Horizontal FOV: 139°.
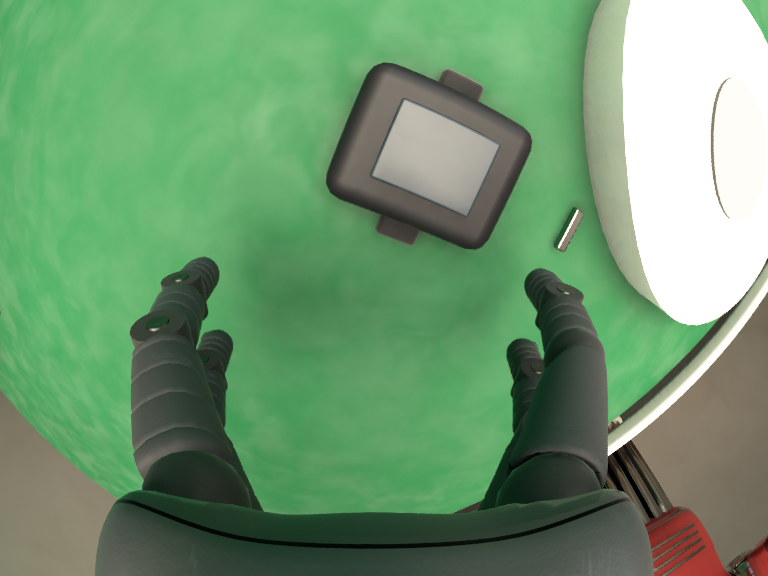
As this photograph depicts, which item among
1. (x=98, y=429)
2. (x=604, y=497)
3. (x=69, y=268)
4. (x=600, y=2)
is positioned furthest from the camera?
(x=98, y=429)

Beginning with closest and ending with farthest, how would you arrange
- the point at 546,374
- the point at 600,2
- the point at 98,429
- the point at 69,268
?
the point at 546,374, the point at 600,2, the point at 69,268, the point at 98,429

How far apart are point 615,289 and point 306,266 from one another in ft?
0.687

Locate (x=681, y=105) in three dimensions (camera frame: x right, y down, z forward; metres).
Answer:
(0.165, -0.101, 0.098)

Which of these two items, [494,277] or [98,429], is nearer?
[494,277]

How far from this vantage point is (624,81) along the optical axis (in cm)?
9.8

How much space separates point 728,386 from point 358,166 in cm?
227.9

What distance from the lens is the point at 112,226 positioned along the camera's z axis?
0.153m

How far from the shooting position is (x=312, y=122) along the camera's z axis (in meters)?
0.139

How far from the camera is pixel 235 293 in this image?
17.7 centimetres

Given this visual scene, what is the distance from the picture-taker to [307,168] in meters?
0.149

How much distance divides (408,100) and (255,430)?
0.256 metres

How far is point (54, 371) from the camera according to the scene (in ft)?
0.691

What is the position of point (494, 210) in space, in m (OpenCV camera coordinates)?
(0.052, -0.036, 0.140)

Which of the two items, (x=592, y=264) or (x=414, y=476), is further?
(x=414, y=476)

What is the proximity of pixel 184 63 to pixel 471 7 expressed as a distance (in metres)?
0.155

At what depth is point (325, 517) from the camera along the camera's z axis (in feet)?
0.110

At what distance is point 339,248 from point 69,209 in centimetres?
20.9

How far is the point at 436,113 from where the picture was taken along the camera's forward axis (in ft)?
0.387

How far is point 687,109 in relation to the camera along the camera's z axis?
9.9 centimetres

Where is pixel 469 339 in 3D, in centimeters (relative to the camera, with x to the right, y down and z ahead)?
(5.5, 3.3, 19.6)

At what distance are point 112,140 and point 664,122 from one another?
0.317 metres

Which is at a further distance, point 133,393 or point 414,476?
point 414,476
